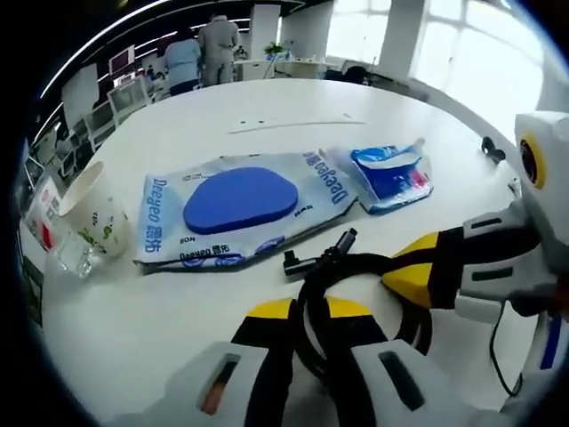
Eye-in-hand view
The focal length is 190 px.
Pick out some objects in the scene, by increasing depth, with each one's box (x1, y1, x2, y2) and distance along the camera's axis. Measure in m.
wet wipes package: [134, 151, 357, 270]; 0.183 m
wet wipes package: [322, 139, 433, 214]; 0.196 m

